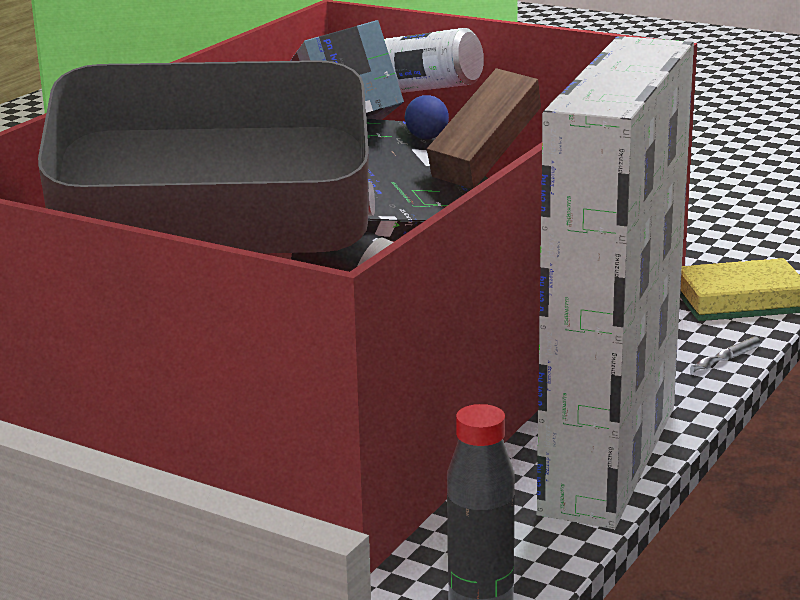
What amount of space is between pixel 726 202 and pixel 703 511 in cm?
75.6

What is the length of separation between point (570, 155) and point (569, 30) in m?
0.51

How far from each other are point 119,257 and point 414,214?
1.074ft

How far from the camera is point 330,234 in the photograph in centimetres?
118.5

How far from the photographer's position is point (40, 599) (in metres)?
0.88

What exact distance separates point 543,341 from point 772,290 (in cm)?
41.9

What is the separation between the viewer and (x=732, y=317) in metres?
1.43

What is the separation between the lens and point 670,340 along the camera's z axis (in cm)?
122.5

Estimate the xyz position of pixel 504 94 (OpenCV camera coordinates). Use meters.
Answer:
(0.092, -0.182, 1.414)

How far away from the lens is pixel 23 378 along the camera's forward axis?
1.17m

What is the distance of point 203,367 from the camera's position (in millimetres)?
1072

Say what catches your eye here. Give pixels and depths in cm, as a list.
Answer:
- sponge (740,289): 142.5 cm
- block (484,128): 138.5 cm

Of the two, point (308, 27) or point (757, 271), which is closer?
point (757, 271)

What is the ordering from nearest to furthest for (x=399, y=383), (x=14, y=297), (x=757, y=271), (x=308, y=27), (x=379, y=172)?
(x=399, y=383), (x=14, y=297), (x=379, y=172), (x=757, y=271), (x=308, y=27)

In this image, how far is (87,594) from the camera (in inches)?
33.62

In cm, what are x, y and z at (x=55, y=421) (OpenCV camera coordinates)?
(-25.2, 8.9, 116.9)

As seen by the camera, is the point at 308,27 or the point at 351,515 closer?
the point at 351,515

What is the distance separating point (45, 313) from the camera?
113.1 cm
